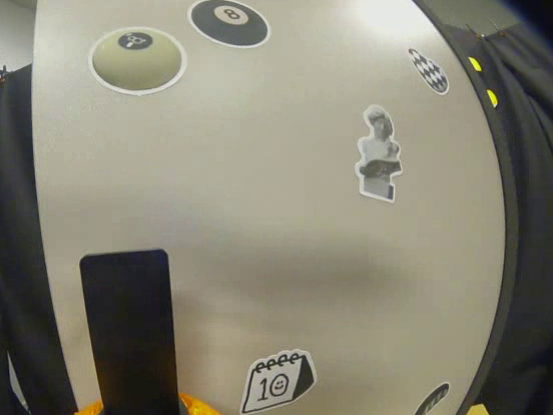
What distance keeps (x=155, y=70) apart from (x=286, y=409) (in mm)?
223

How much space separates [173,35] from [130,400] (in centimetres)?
21.4

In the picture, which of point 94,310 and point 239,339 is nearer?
point 94,310

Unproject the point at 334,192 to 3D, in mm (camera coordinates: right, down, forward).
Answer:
(33, -10, 179)

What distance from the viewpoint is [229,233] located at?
0.482ft

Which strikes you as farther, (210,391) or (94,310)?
(210,391)

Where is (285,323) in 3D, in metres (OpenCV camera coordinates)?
(0.007, 0.066, 0.155)

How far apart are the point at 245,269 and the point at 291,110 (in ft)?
0.34

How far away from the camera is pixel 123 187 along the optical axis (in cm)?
13.0

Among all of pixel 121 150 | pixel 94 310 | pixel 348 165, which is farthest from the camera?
pixel 348 165

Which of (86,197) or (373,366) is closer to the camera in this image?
(86,197)

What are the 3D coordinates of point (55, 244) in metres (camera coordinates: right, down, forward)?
(-0.098, 0.016, 0.116)

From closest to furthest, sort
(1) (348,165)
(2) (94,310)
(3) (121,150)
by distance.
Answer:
(2) (94,310) → (3) (121,150) → (1) (348,165)

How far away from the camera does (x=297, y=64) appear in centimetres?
18.5

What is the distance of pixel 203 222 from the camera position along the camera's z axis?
14.2 centimetres

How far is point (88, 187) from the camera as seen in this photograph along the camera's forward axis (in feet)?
0.41

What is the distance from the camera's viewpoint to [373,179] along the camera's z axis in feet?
0.63

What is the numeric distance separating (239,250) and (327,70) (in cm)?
14.5

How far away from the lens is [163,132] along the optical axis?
5.51 inches

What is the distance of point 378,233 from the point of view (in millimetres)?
188

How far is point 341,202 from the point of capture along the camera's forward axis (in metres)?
0.18

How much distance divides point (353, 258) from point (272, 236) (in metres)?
0.05
